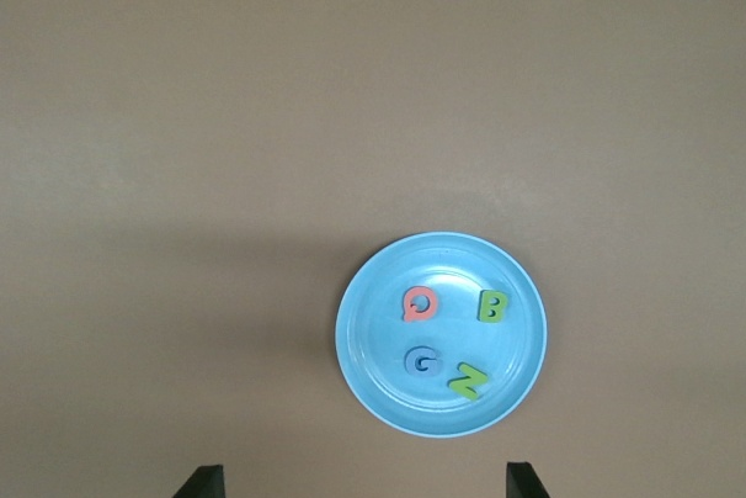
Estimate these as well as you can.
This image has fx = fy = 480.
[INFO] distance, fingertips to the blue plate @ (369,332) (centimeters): 30
